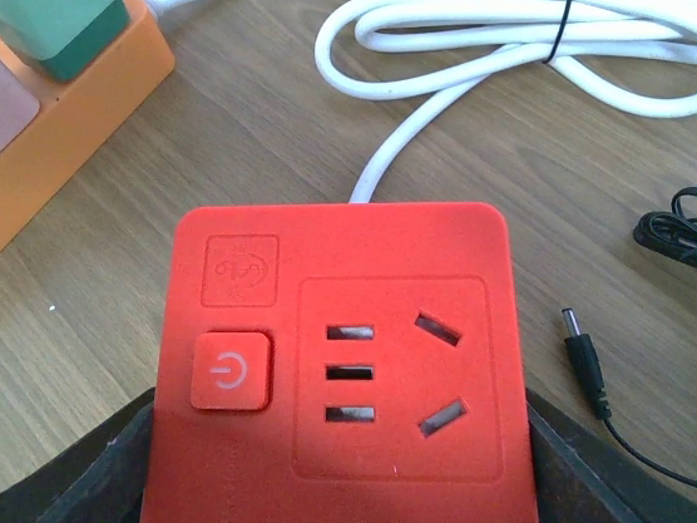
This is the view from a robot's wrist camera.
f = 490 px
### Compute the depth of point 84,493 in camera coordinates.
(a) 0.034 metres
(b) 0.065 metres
b

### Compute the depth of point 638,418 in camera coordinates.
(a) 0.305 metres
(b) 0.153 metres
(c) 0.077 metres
b

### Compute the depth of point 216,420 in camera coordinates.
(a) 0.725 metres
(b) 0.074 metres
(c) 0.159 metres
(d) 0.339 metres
b

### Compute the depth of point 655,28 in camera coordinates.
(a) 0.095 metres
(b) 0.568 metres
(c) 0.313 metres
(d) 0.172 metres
d

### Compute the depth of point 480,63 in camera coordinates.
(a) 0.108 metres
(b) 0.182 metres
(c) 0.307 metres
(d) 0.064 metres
b

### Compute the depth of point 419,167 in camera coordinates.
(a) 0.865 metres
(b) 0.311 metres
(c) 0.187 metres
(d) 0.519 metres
c

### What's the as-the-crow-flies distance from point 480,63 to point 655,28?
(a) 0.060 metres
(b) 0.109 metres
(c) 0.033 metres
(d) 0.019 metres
a

